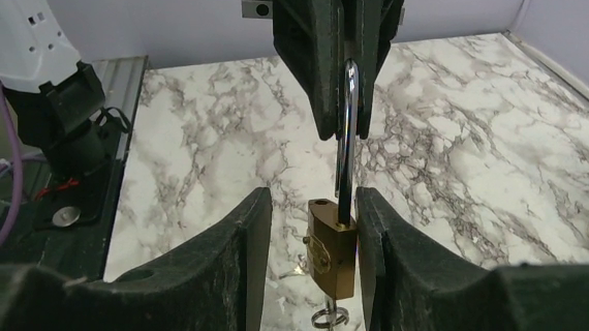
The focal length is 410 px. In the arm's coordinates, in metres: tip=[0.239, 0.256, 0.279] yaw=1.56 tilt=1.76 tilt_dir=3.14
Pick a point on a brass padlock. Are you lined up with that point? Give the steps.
Brass padlock: pixel (329, 240)
Spot straight below the gripper: (313, 199)
Gap right in the picture ≈ 0.005 m
Gap up in the picture ≈ -0.018 m
Picture right, in the arm's axes = (cos(yaw), sin(yaw)) = (cos(1.56), sin(1.56)) = (0.011, 1.000)
Picture up, in the arm's axes = (-sin(yaw), cos(yaw)) = (-1.000, 0.011)
Move = gap right × picture right + gap up × picture up = 0.005 × (0.011, 1.000) + (-0.018) × (-1.000, 0.011) = (0.018, 0.005) m
Target = tip + move = (0.239, 0.256) + (0.018, 0.005) = (0.257, 0.261) m
Distance to move = √(0.018² + 0.005²) = 0.019 m
Lined up (within 0.02 m)? 0.019 < 0.02, so yes
